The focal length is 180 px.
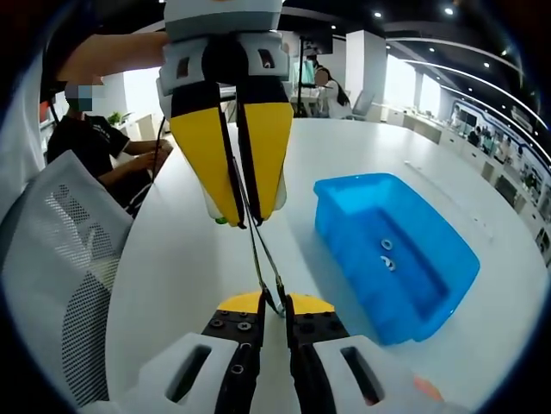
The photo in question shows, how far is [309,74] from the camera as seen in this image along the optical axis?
1429mm

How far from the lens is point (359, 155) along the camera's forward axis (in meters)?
0.376

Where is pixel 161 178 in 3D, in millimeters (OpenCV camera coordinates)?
(-227, -63, 302)

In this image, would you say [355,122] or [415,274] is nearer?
[415,274]

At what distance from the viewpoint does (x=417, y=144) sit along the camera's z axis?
54.9cm

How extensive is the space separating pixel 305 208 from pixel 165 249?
176mm

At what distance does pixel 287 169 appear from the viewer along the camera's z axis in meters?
0.313

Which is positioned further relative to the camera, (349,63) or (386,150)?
(349,63)

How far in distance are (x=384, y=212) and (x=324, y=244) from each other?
4.15 inches

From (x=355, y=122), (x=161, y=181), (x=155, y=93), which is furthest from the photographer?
(x=155, y=93)

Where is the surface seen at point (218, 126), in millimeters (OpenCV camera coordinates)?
(-23, -33, 63)

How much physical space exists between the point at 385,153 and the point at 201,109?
485mm

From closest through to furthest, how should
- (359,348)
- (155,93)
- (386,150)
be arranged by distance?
(359,348), (386,150), (155,93)

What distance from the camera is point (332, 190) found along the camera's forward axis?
18.2 centimetres

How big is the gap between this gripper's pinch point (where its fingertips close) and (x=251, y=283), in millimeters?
36

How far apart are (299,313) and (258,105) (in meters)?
0.098

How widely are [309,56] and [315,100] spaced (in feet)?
2.002

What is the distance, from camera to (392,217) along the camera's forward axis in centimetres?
20.5

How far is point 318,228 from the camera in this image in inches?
7.63

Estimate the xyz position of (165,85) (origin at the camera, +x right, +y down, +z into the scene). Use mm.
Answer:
(-56, -63, 63)

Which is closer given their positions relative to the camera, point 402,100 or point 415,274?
point 415,274

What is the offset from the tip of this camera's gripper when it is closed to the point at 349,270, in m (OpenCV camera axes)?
(0.059, -0.010, 0.019)

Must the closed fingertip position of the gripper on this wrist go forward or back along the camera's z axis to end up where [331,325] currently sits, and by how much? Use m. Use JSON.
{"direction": "back", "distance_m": 0.057}

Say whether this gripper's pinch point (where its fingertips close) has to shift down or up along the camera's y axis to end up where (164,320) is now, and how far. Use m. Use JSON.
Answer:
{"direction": "down", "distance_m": 0.031}

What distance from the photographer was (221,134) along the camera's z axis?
63mm

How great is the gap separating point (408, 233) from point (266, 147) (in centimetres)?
20.7

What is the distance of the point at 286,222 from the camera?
0.210 m
